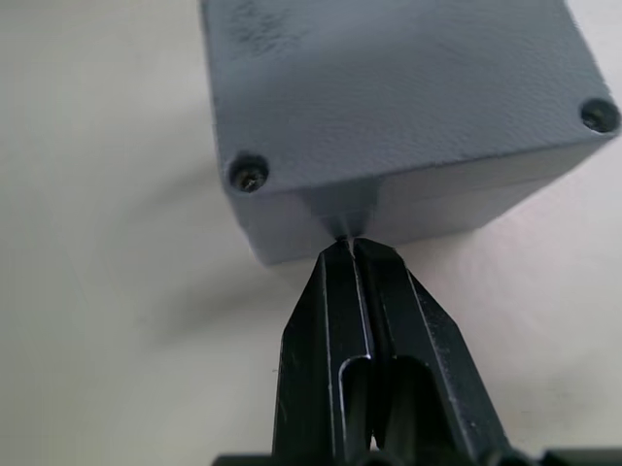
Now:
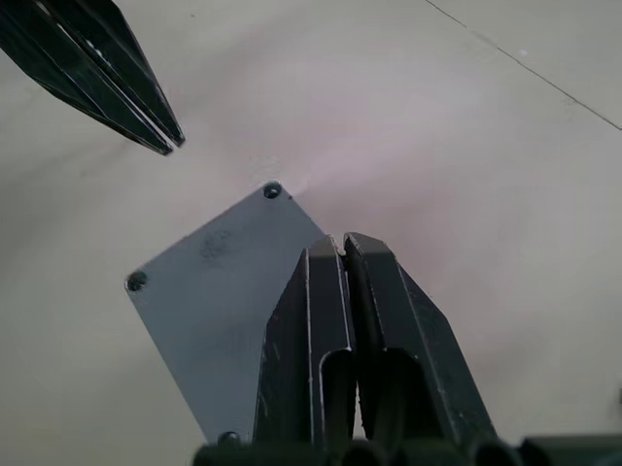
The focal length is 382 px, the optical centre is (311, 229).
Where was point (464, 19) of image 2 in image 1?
out of view
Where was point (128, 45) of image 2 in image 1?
moved
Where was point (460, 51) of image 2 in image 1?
out of view
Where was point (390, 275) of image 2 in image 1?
on the gripper
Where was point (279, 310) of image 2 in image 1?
on the gripper
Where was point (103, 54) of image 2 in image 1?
out of view
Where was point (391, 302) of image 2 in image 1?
on the gripper
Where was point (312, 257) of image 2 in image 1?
on the gripper
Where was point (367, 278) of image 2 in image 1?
on the gripper
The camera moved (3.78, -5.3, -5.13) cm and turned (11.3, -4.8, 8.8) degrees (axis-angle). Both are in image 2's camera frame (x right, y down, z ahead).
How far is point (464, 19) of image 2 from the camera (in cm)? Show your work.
In image 1: out of view, so can't triangulate
Estimated depth: about 27.7 cm
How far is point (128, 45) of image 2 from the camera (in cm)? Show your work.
In image 1: it moved, so can't triangulate
Estimated depth: about 12.0 cm
